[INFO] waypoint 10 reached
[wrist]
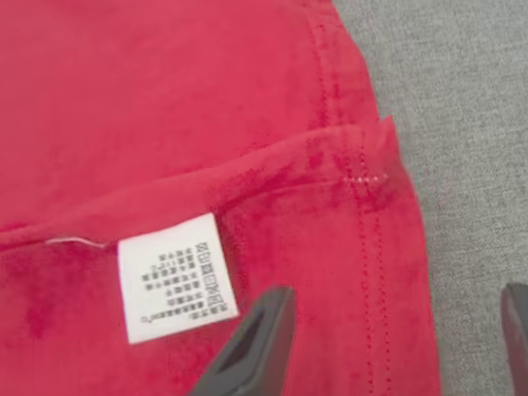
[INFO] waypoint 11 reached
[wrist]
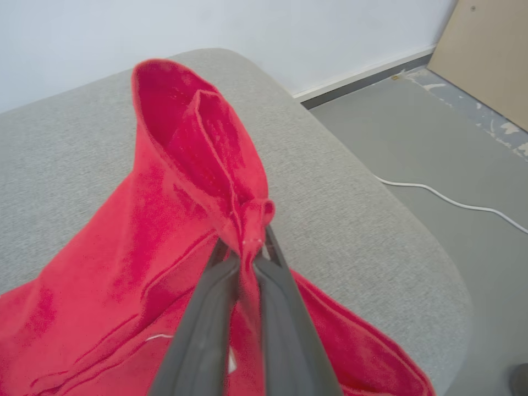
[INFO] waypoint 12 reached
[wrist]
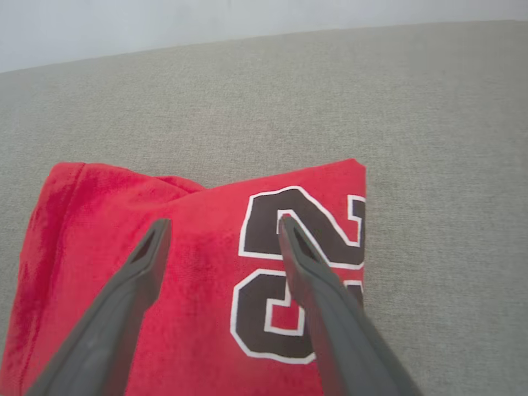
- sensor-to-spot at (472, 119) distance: 24.7cm.
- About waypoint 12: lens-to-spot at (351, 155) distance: 23.1cm.
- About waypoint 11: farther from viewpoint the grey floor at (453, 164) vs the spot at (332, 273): The grey floor at (453, 164).
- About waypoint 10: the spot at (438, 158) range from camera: 16.7cm.
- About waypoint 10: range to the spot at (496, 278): 14.1cm.
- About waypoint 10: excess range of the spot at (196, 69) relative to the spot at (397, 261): 5.7cm.
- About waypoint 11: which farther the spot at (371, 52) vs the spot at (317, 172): The spot at (371, 52).
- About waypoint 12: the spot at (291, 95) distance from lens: 28.3cm.
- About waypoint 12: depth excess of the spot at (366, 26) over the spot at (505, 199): 31.5cm.
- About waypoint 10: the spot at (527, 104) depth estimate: 16.9cm.
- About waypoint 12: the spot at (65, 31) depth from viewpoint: 53.8cm.
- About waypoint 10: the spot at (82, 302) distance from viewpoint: 17.2cm.
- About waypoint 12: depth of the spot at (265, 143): 24.5cm.
